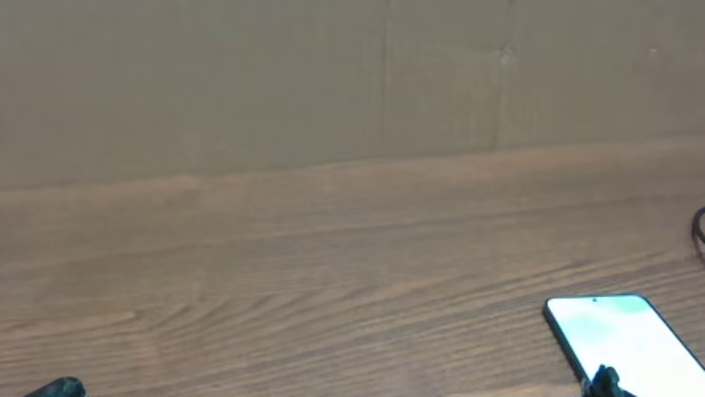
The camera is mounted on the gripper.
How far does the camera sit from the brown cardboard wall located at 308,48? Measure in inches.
~22.8 inches

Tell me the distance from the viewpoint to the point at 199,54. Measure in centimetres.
~56.0 centimetres

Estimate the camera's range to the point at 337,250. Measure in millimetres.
~455 millimetres

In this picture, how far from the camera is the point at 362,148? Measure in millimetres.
~638 millimetres

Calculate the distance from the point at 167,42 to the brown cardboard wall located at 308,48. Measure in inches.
~5.9 inches

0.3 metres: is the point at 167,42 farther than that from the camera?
yep

